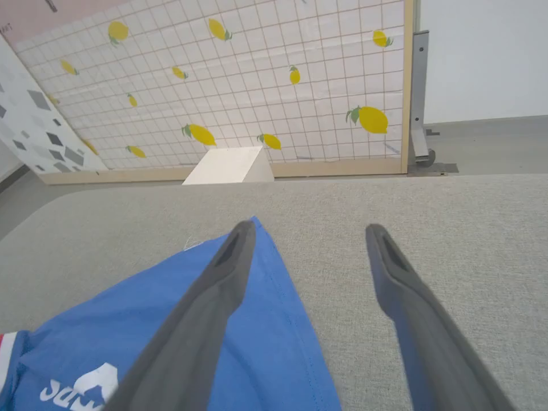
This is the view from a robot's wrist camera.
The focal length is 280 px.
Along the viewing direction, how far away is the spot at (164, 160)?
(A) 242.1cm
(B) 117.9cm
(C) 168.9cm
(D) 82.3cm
(B) 117.9cm
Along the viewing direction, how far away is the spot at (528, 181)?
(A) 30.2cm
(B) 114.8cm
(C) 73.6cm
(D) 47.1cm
(A) 30.2cm
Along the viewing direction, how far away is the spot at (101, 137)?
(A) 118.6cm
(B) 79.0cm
(A) 118.6cm
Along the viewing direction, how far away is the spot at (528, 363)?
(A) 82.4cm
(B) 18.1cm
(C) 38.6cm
(B) 18.1cm
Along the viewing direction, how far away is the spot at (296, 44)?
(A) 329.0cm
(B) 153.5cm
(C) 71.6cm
(C) 71.6cm
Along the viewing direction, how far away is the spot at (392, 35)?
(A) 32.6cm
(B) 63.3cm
(B) 63.3cm
